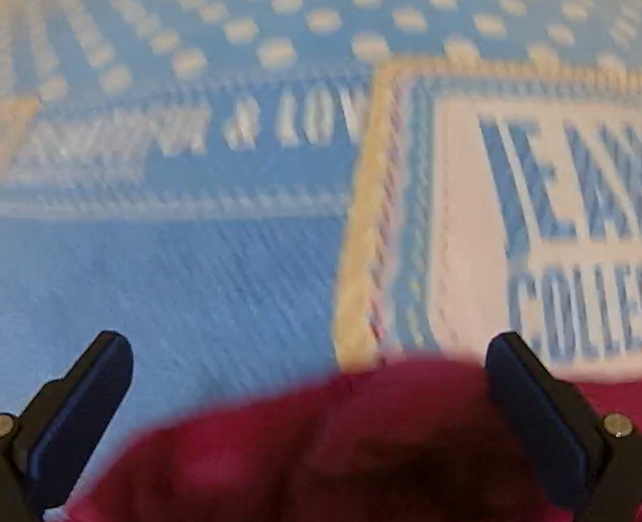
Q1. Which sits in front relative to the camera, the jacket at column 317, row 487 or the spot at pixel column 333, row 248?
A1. The jacket at column 317, row 487 is closer.

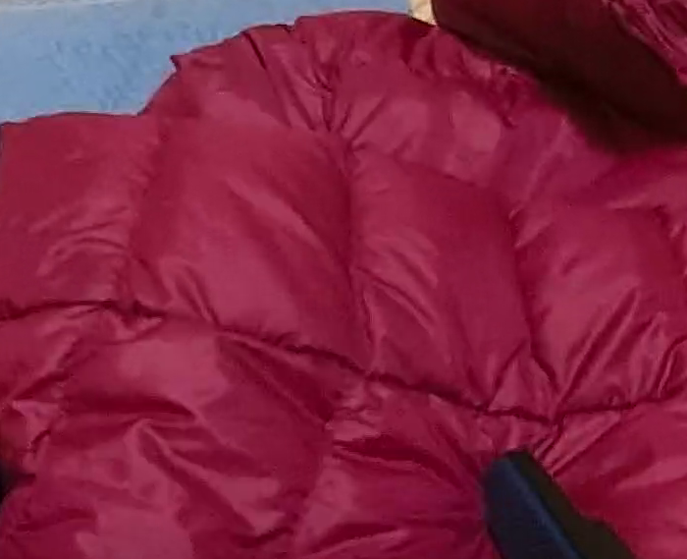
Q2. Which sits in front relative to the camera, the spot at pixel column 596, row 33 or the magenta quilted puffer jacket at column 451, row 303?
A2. The magenta quilted puffer jacket at column 451, row 303 is closer.

